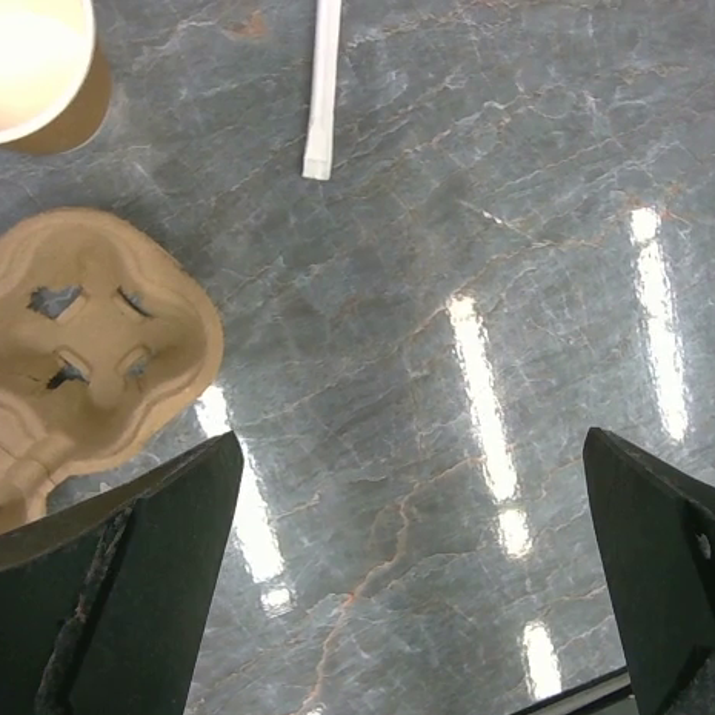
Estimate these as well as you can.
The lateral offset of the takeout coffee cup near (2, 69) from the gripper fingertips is 187 mm left.
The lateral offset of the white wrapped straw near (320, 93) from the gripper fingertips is 48 mm left.
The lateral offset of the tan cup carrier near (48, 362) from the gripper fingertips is 177 mm left.
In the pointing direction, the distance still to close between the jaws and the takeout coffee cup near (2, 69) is 199 mm.
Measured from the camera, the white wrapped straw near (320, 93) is 311 mm away.
